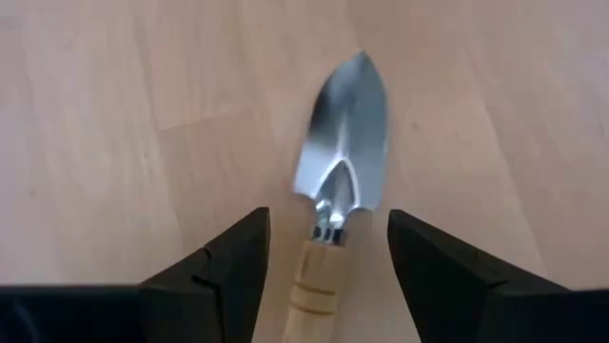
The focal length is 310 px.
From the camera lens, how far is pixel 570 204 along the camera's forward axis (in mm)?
130

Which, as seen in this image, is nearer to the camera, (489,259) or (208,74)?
(489,259)

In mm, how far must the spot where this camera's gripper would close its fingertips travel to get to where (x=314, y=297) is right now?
32

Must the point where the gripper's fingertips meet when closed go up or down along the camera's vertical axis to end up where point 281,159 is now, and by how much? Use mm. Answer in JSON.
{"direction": "up", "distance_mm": 23}

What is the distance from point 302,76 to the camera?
0.133 m

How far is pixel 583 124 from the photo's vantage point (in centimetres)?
13.5

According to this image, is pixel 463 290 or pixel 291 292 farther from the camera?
pixel 291 292

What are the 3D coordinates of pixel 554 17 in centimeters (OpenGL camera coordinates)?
(11.6, 7.0, -14.1)

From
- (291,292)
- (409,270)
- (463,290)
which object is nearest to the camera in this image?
(463,290)

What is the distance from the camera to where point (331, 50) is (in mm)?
135

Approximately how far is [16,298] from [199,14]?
13.1cm

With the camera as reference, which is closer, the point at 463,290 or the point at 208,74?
the point at 463,290

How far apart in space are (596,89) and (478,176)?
0.070 m

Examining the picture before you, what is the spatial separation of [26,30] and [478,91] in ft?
0.649

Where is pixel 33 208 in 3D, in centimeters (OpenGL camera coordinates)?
(-10.7, -1.5, -12.2)

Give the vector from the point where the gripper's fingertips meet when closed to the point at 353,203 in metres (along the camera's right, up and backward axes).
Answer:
(0.010, 0.005, -0.013)

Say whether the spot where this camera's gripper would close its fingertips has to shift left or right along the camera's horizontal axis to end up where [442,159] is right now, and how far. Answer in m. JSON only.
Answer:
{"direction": "right", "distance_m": 0.049}

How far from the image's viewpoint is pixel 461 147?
13.2cm

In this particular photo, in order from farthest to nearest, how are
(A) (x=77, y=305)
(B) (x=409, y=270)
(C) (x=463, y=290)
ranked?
(B) (x=409, y=270)
(C) (x=463, y=290)
(A) (x=77, y=305)

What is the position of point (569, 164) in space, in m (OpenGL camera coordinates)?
(0.116, 0.003, -0.132)

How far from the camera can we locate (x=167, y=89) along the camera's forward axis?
0.130m

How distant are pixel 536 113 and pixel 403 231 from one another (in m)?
0.096

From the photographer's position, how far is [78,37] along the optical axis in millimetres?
132

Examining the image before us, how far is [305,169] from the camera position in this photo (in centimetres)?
12.6

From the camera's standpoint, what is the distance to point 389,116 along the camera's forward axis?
0.434ft

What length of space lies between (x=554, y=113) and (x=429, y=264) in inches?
4.31

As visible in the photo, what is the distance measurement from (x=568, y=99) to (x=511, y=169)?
43 millimetres
